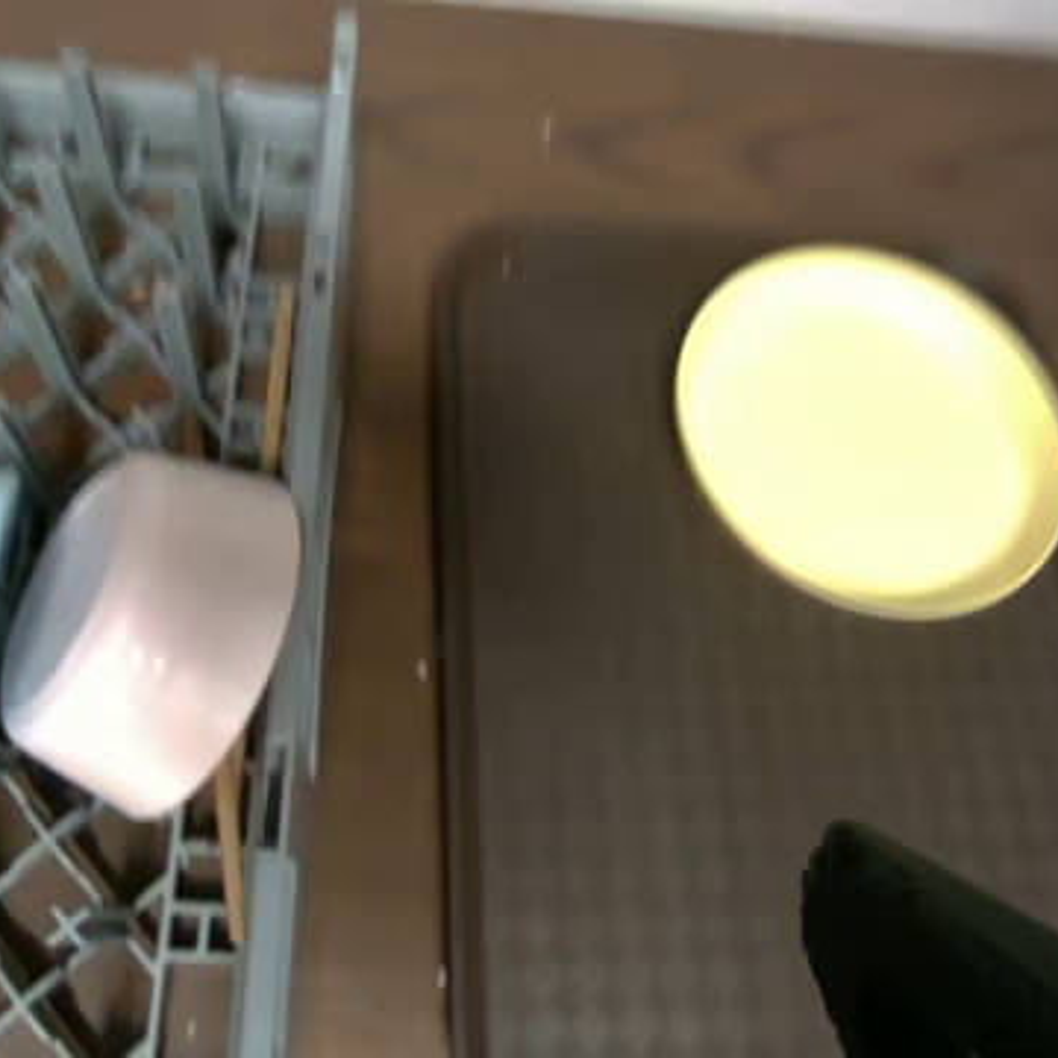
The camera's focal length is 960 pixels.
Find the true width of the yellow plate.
~7.4 inches
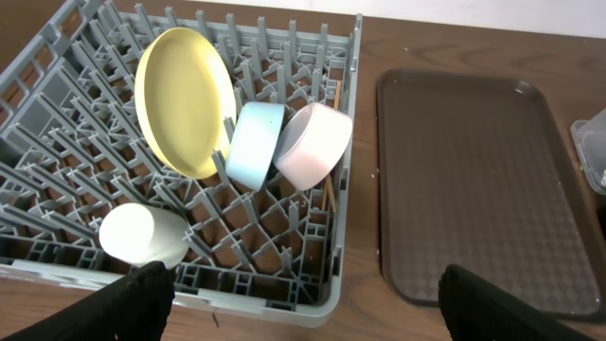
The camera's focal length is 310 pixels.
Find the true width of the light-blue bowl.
~2.0 inches
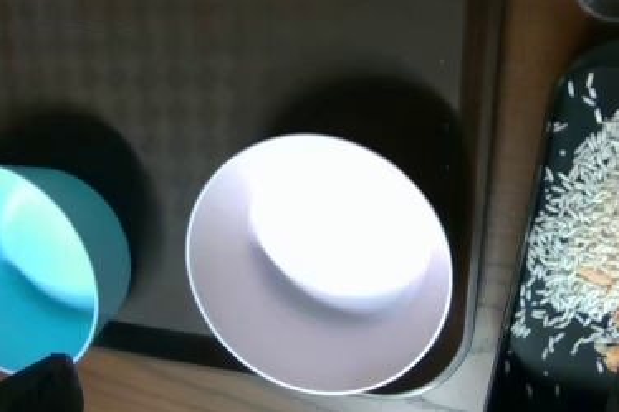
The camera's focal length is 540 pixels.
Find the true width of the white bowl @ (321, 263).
~4.7 inches
